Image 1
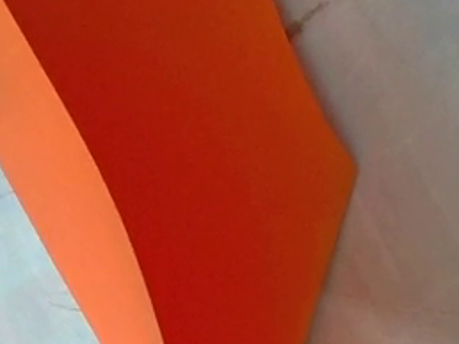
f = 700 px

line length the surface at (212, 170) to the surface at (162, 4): 2 centimeters
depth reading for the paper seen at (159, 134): 9 centimeters
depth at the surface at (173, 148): 9 centimeters
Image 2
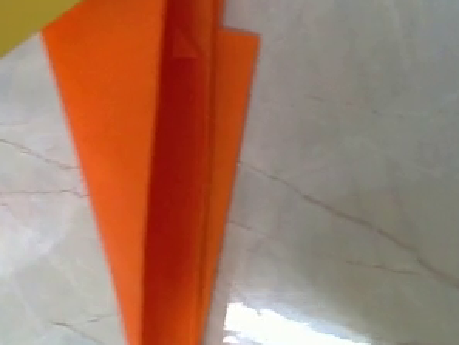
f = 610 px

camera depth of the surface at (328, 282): 11 centimeters
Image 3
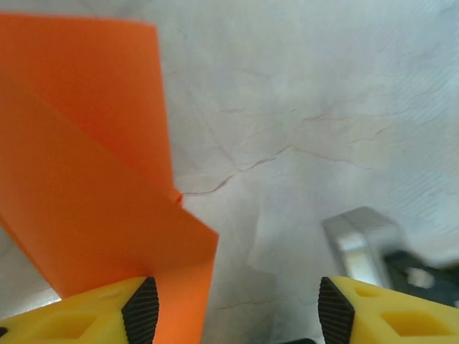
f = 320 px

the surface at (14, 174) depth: 8 centimeters
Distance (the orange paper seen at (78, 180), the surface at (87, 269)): 3 centimeters
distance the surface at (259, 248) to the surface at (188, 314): 5 centimeters
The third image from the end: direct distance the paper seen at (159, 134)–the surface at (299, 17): 3 centimeters
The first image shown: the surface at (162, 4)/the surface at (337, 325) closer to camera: the surface at (162, 4)
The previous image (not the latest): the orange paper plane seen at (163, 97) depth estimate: 12 centimeters
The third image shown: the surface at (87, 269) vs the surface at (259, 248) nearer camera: the surface at (87, 269)
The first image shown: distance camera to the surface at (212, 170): 9 centimeters
